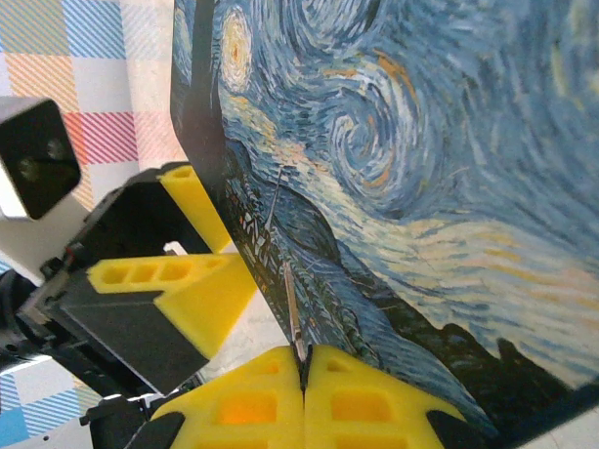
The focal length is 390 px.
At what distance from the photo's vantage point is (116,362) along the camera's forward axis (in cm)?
16.4

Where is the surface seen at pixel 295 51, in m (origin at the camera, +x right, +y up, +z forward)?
(-0.001, 0.039, 0.086)

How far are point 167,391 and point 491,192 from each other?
151 millimetres

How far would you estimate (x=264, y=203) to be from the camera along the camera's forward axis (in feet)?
0.374

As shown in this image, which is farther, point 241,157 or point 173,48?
point 173,48

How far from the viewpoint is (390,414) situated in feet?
0.218

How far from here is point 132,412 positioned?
475 millimetres

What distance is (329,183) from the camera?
3.33 inches

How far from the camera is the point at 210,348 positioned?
144 mm

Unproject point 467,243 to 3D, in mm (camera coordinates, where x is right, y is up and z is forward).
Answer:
(25, -3, 58)

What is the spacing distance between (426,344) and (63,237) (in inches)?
7.45

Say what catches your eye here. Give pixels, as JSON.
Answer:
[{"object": "key", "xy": [291, 306]}]

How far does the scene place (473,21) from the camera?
51 mm

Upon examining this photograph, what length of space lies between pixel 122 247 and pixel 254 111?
0.421 feet

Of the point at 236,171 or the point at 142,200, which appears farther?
the point at 142,200

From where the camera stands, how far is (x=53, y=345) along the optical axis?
0.529ft

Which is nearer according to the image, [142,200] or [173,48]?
[173,48]

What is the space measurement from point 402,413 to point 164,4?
45.3cm
